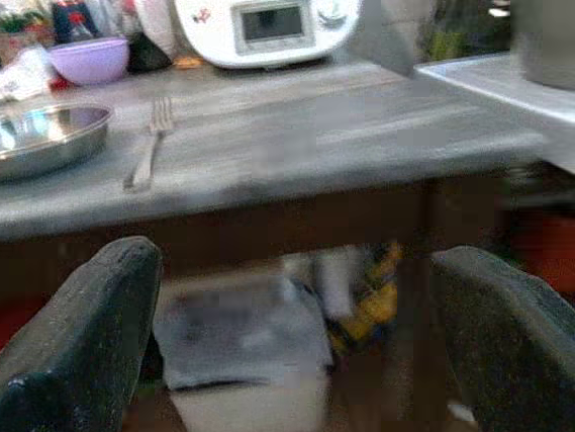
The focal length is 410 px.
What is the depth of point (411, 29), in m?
0.876
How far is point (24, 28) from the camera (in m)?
0.722
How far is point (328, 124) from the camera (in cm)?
37.4
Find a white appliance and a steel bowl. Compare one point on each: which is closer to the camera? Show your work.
White appliance: at (232, 32), depth ≈ 62.0 cm
Steel bowl: at (21, 137), depth ≈ 41.2 cm
Comparison: 41.2 < 62.0
Closer: steel bowl
